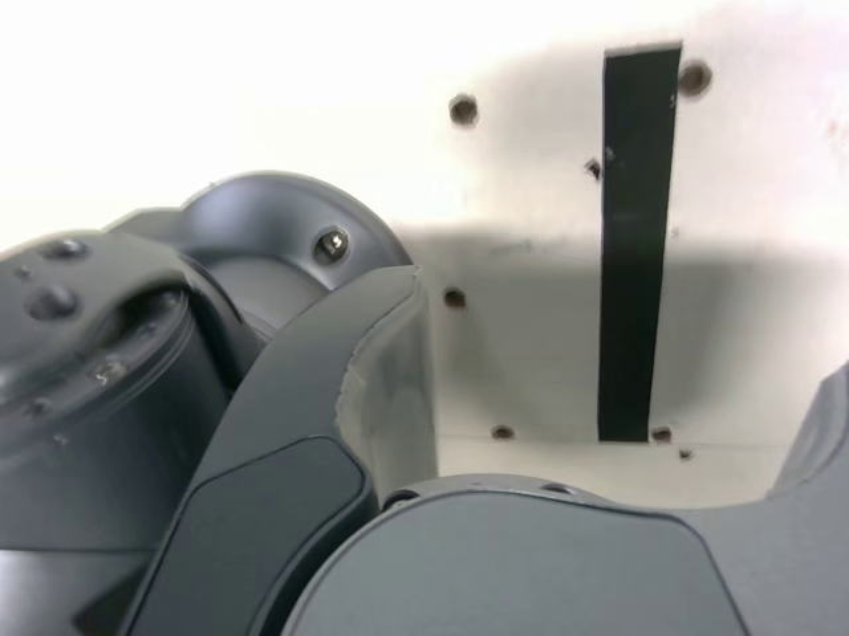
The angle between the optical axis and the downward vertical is 35 deg.
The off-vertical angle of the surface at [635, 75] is 90 deg.
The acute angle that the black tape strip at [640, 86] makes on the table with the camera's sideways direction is 81 deg.
